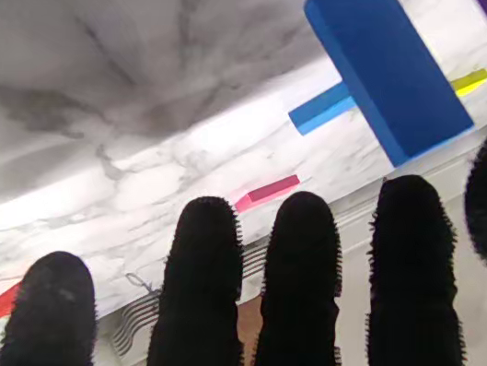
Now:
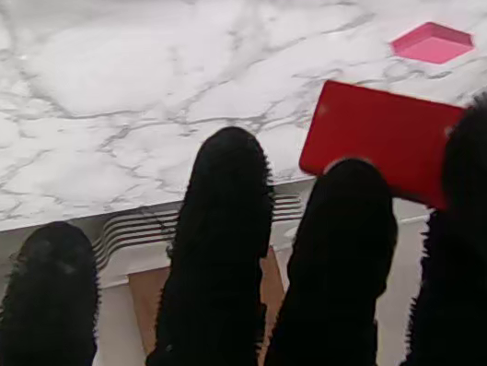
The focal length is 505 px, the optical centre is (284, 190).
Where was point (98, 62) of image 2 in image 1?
hidden
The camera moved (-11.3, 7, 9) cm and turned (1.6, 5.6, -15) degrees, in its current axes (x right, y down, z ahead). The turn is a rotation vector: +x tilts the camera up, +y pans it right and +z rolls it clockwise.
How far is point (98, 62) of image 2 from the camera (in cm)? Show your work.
In image 1: hidden, so can't triangulate
Depth by eye ≈ 17.5 cm
